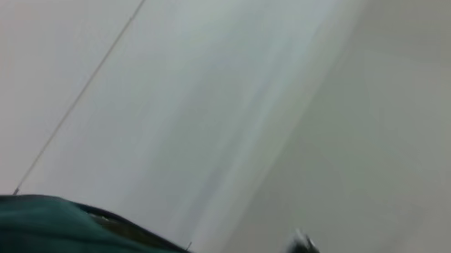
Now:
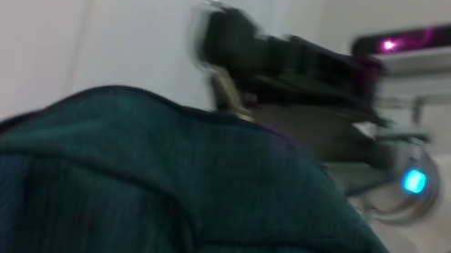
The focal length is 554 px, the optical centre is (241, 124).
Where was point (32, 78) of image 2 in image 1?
[27, 128]
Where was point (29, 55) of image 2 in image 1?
[33, 108]
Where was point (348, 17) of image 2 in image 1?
[325, 137]
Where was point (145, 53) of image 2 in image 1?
[135, 126]
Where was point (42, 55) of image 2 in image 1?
[44, 110]
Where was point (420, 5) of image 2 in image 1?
[392, 148]
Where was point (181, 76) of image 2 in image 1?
[160, 154]
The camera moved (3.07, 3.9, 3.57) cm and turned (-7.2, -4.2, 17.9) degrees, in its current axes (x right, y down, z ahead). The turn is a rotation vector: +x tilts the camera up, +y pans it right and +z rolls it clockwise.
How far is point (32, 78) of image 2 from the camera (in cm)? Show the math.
Match in image 1: (27, 128)
Lens distortion: small
Without the rotation = (27, 128) rotated by (7.2, 4.2, -17.9) degrees = (73, 118)
Disparity in x = 73 − 32 = 41 px
Pixels from centre = 73 − 241 = -168 px
Depth = (focal length × move right − pixels from centre × move ahead) ÷ disparity = (554 × 3.07 − (-168) × 3.57) ÷ 41 = (1700.78 − (-599.76)) ÷ 41 = 2300.54 ÷ 41 = 56.1 cm
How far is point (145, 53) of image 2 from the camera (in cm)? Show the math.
Match in image 1: (135, 126)
Lens distortion: small
Without the rotation = (135, 126) rotated by (7.2, 4.2, -17.9) degrees = (171, 84)
Disparity in y = 84 − 53 = 31 px
Pixels from centre = 84 − 124 = -40 px
Depth = (focal length × move down − pixels from centre × move ahead) ÷ disparity = (554 × 3.9 − (-40) × 3.57) ÷ 31 = (2160.6 − (-142.8)) ÷ 31 = 2303.4 ÷ 31 = 74.3 cm
